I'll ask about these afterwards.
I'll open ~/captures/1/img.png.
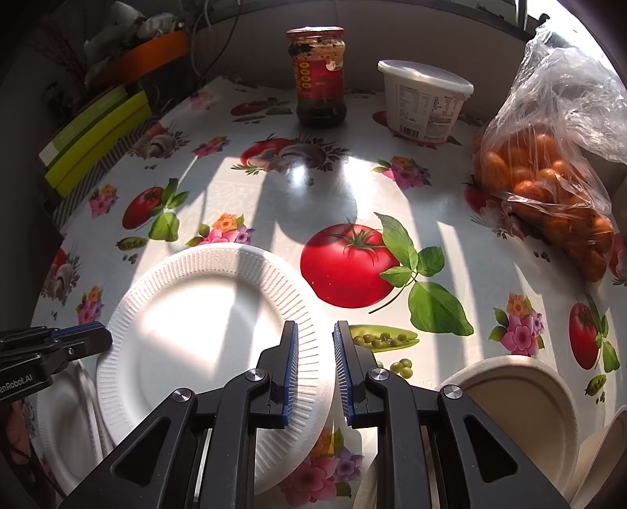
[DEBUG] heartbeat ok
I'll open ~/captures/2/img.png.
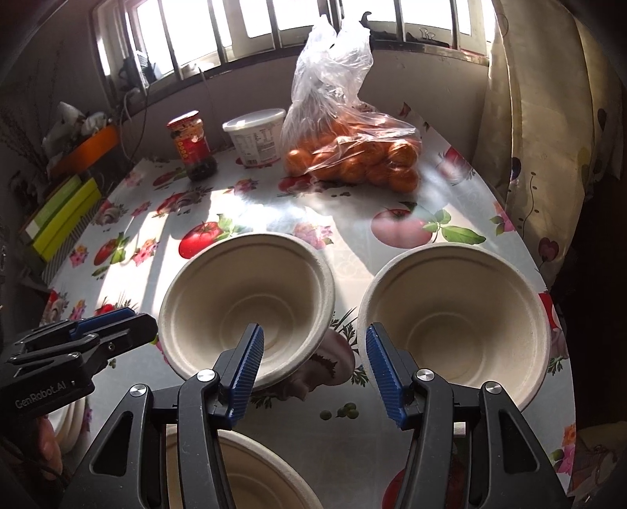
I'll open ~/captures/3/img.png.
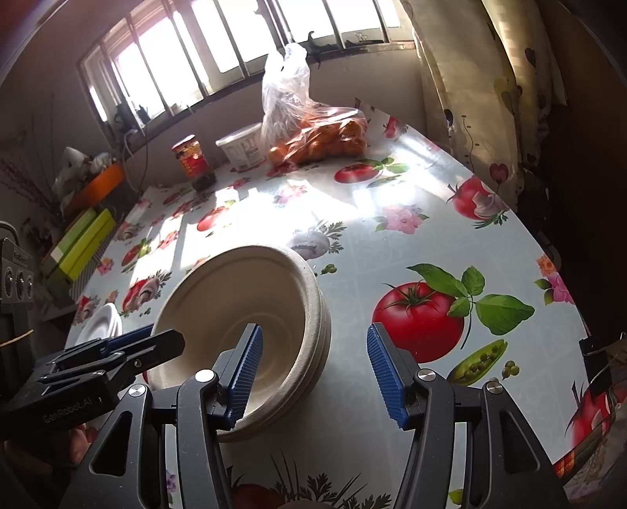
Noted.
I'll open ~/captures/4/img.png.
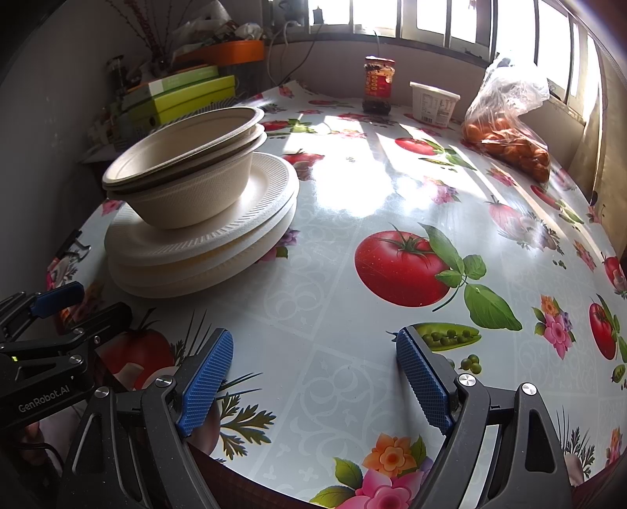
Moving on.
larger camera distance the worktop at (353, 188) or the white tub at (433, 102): the white tub
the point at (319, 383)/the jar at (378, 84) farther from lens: the jar at (378, 84)
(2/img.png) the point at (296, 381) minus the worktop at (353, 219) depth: -11cm
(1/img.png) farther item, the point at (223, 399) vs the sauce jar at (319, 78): the sauce jar at (319, 78)
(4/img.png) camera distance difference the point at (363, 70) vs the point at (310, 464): 44cm
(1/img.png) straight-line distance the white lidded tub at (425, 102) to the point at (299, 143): 15cm
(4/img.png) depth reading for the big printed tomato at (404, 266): 15cm
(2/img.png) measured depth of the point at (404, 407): 7cm
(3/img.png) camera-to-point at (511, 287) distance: 14cm
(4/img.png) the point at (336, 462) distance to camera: 8cm
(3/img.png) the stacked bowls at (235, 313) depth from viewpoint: 18cm
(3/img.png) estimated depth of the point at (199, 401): 6cm
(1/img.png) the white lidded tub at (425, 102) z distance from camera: 19cm
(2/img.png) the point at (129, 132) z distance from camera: 50cm
